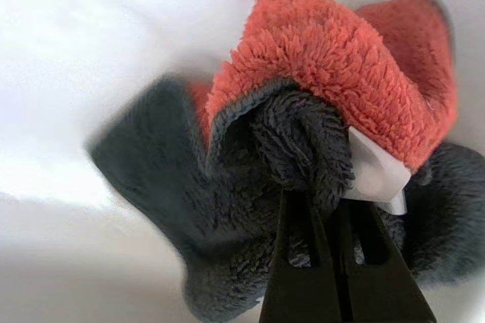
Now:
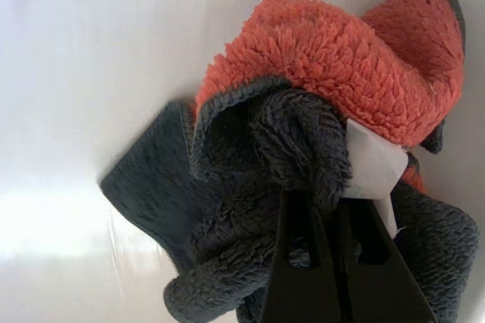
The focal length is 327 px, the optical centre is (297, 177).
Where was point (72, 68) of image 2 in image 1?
out of view
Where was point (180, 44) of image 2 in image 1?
out of view
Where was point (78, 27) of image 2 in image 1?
out of view
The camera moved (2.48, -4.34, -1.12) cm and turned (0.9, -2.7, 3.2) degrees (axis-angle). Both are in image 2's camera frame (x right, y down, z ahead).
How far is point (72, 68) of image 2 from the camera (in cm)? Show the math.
In image 1: out of view, so can't triangulate
Estimated depth ≈ 15.8 cm
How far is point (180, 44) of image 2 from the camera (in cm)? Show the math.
In image 1: out of view, so can't triangulate
Estimated depth ≈ 16.5 cm
